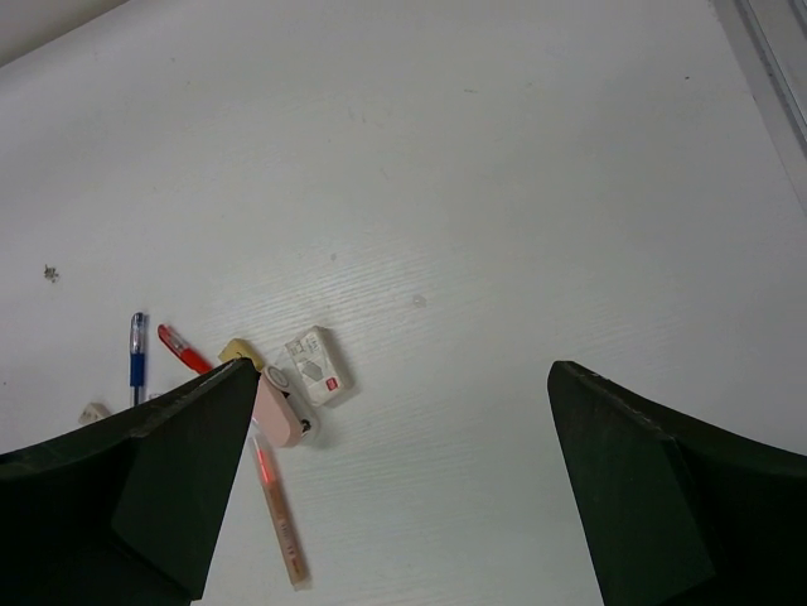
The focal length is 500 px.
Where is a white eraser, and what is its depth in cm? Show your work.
Position in the image: (318, 362)
Edge pixels: (303, 334), (333, 398)
Apparent size = √((333 - 303)² + (398 - 334)²) = 71 px
Physical size ≈ 5.4 cm
Distance = focal length · physical size / apparent size = 500 · 5.4 / 71 = 38.0 cm
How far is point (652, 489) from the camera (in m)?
0.087
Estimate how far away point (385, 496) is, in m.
0.363
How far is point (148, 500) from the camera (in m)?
0.089
